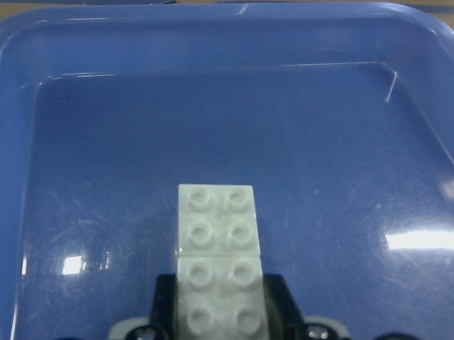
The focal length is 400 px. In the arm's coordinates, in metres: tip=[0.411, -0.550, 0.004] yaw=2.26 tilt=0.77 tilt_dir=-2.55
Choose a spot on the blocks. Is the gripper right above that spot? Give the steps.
Blocks: pixel (219, 224)
Where the gripper would land: (220, 302)
Gap right in the picture ≈ -0.001 m
Gap up in the picture ≈ 0.027 m
Picture right, in the arm's axes = (cos(yaw), sin(yaw)) = (cos(2.26), sin(2.26)) = (-0.636, 0.772)
Picture up, in the arm's axes = (-sin(yaw), cos(yaw)) = (-0.772, -0.636)
Move = gap right · picture right + gap up · picture up = -0.001 · (-0.636, 0.772) + 0.027 · (-0.772, -0.636) = (-0.020, -0.018) m
Goal = tip + move = (0.411, -0.550) + (-0.020, -0.018) = (0.391, -0.568) m
Length of the move = √((-0.020)² + (-0.018)²) = 0.027 m
Lined up (within 0.02 m)? 0.027 ≥ 0.02, so no
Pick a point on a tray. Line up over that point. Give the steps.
Tray: pixel (82, 118)
Where the gripper would land: (220, 302)
Gap right in the picture ≈ -0.068 m
Gap up in the picture ≈ 0.096 m
Picture right, in the arm's axes = (cos(yaw), sin(yaw)) = (cos(2.26), sin(2.26)) = (-0.636, 0.772)
Picture up, in the arm's axes = (-sin(yaw), cos(yaw)) = (-0.772, -0.636)
Move = gap right · picture right + gap up · picture up = -0.068 · (-0.636, 0.772) + 0.096 · (-0.772, -0.636) = (-0.031, -0.114) m
Goal = tip + move = (0.411, -0.550) + (-0.031, -0.114) = (0.380, -0.664) m
Length of the move = √((-0.031)² + (-0.114)²) = 0.118 m
Lined up already (within 0.02 m)? 0.118 ≥ 0.02, so no
